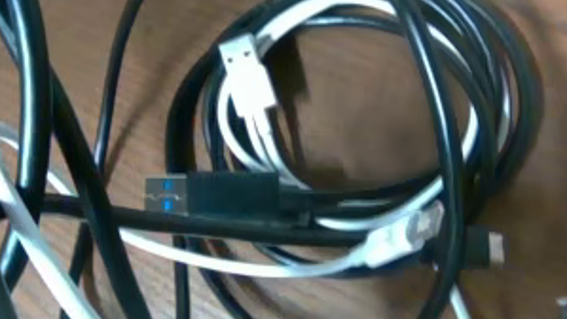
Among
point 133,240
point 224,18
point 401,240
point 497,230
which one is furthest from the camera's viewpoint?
point 224,18

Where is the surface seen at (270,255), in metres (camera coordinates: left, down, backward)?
(0.005, 0.031, -0.198)

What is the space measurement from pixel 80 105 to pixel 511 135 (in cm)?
15.9

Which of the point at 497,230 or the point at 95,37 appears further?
the point at 95,37

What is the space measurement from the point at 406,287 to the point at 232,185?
0.065 m

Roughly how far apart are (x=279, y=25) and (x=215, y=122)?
0.040 metres

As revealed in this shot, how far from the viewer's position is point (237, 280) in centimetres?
20.5

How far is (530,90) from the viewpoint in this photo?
0.200m

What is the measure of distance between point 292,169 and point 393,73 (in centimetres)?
4.8

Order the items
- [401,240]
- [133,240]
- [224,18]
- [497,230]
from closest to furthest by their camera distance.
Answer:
1. [401,240]
2. [497,230]
3. [133,240]
4. [224,18]

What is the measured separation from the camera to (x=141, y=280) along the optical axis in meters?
0.213

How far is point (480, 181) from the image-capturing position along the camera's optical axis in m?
0.185

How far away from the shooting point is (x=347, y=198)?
18.2 cm

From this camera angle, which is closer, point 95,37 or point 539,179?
point 539,179

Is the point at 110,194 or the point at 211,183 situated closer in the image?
the point at 211,183

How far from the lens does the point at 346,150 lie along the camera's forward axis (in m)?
0.210

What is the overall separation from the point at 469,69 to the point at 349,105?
41 millimetres

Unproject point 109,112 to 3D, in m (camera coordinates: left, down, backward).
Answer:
(0.068, -0.018, -0.235)

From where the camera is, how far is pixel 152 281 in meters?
0.212

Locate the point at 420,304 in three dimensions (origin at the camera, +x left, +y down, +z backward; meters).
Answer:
(-0.041, 0.044, -0.190)

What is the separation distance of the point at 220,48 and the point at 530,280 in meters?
0.122

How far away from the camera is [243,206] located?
172 millimetres

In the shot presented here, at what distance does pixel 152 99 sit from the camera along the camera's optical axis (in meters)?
0.234
